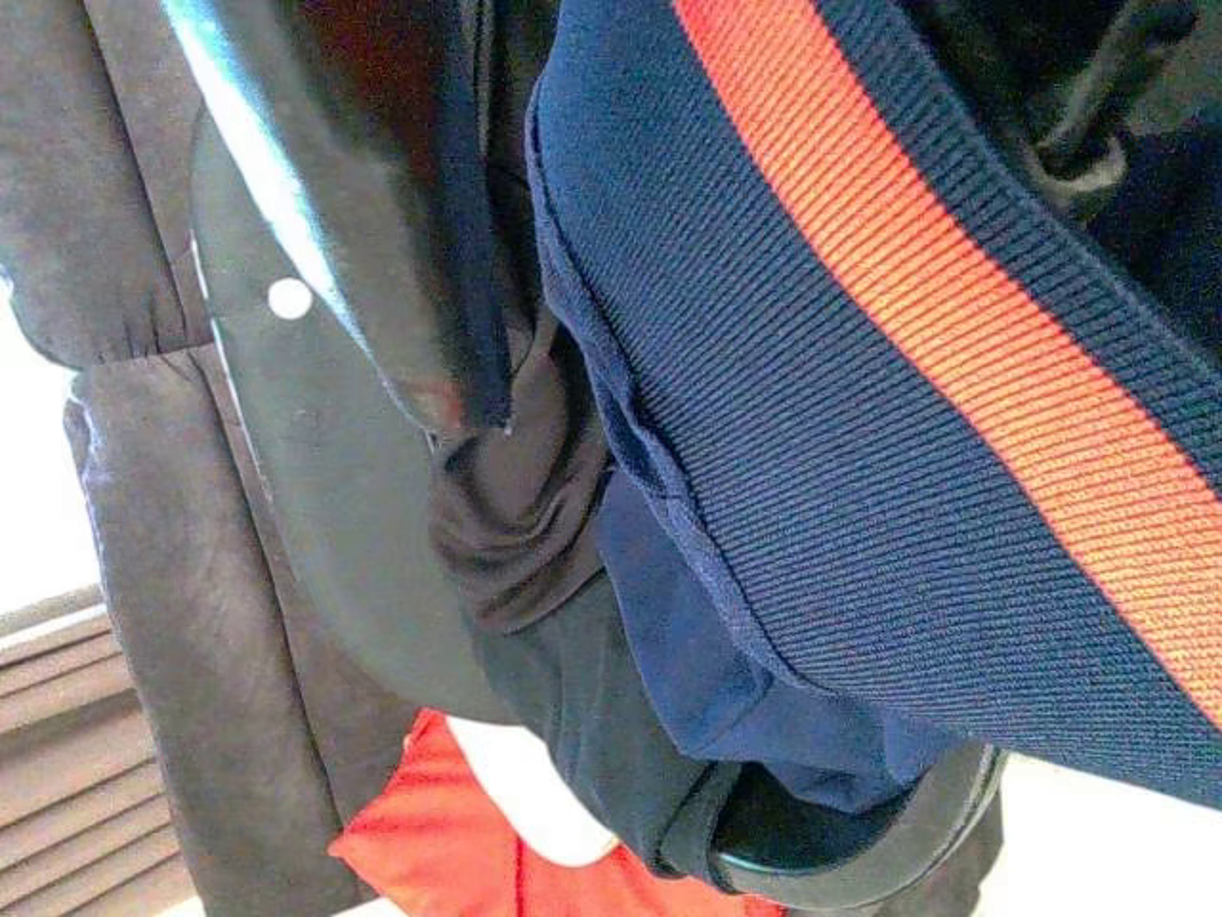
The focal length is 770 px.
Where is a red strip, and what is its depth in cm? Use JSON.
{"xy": [1121, 497], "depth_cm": 6.7}
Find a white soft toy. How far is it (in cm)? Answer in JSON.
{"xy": [566, 830], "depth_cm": 55.8}
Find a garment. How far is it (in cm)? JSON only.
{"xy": [909, 421], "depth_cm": 7.7}
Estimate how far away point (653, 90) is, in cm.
8.3
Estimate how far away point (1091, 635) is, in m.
0.076
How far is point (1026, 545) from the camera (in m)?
0.077
